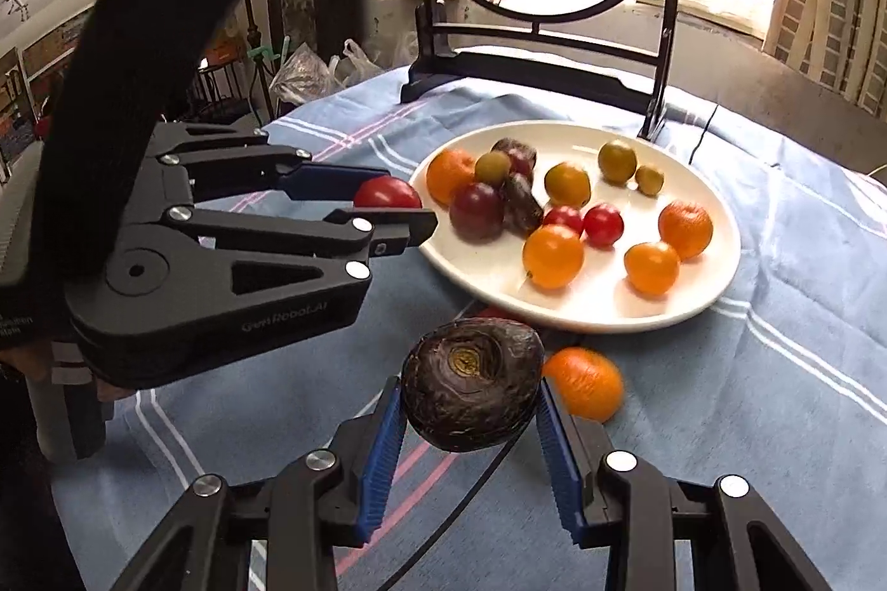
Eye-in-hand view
In top-left-origin pixel coordinates, would checking whether the y of the tangerine near (450, 169) is below the y of the wrinkled dark passion fruit near (471, 376) numerically return true?
yes
Which would a vertical shutter slit moving right-to-left across the frame expose first, the orange fruit near (588, 381) or the tangerine near (450, 169)?
the orange fruit
Would light from a torch held at the orange fruit near (588, 381) have to travel right or left across the picture to reach the tangerine near (450, 169)?
left
